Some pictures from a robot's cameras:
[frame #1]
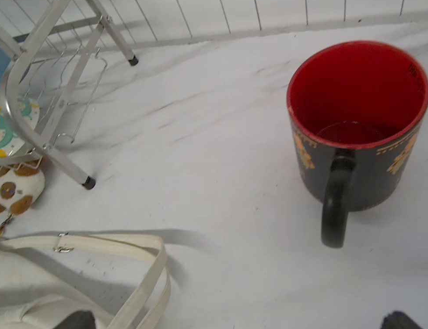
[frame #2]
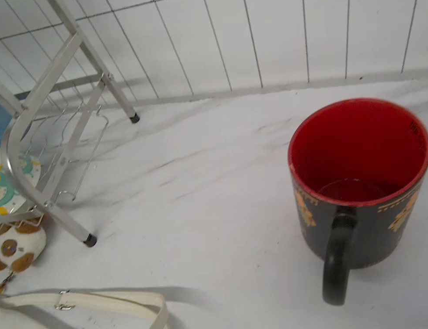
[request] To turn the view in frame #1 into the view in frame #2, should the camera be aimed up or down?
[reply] Up.
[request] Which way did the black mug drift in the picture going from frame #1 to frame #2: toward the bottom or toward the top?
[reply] Toward the bottom.
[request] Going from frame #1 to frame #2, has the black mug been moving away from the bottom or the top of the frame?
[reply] The top.
